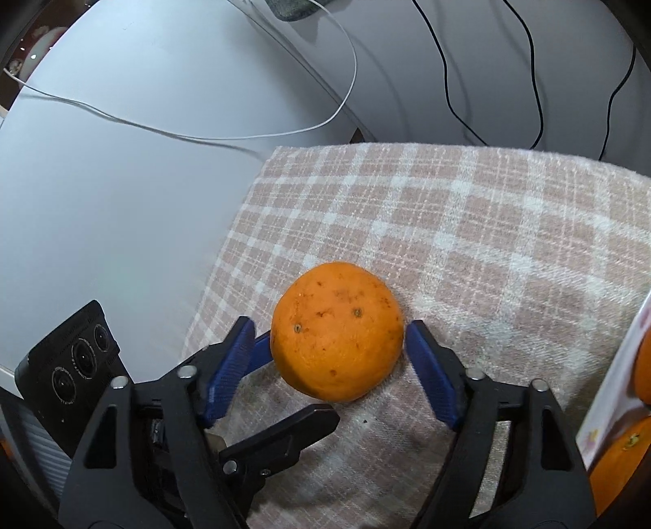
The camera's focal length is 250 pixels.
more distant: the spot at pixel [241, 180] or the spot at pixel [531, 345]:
spot at pixel [241, 180]
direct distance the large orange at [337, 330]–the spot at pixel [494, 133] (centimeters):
38.2
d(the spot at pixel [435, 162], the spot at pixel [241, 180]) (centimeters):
25.3
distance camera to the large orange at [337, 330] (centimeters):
10.3
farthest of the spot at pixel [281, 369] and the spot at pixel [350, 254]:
spot at pixel [350, 254]
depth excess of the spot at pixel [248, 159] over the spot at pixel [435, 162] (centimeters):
15.7
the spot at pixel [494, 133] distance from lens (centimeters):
28.7
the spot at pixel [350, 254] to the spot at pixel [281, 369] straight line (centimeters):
9.3
